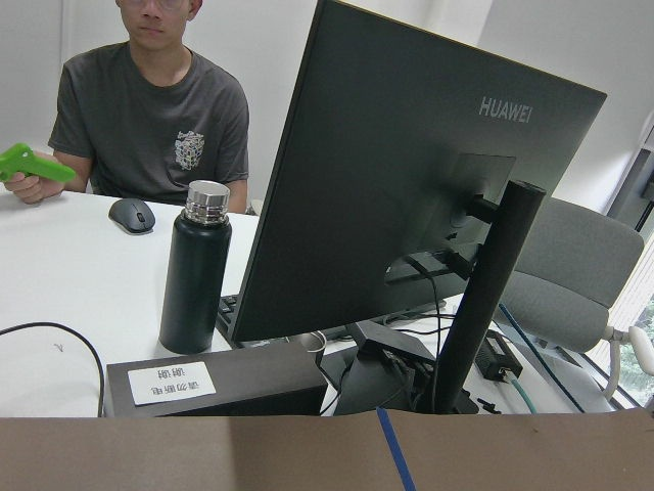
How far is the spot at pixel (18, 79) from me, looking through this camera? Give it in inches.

75.1 inches

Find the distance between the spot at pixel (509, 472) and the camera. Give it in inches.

17.5 inches

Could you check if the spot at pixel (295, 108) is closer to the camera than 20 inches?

yes

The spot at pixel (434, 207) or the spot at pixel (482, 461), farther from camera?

the spot at pixel (434, 207)

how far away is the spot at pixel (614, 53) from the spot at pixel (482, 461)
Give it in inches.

72.5 inches

